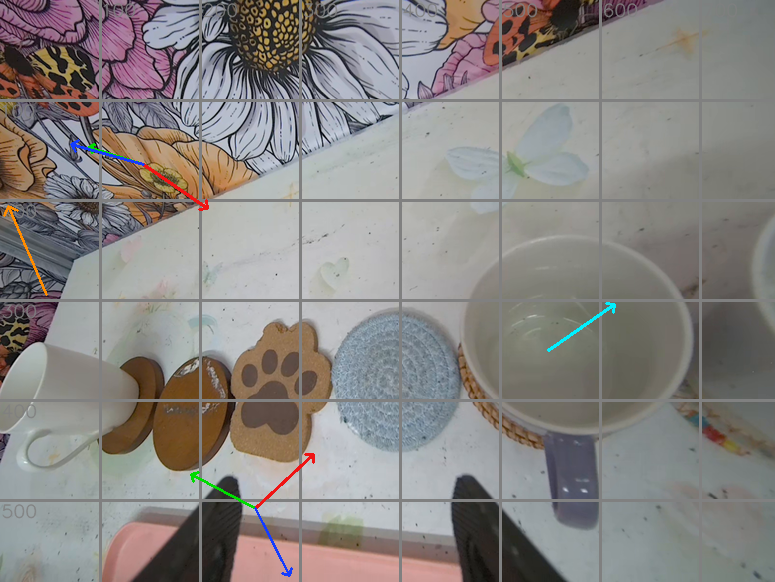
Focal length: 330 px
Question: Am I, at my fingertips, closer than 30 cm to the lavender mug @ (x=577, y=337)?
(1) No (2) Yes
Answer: 2

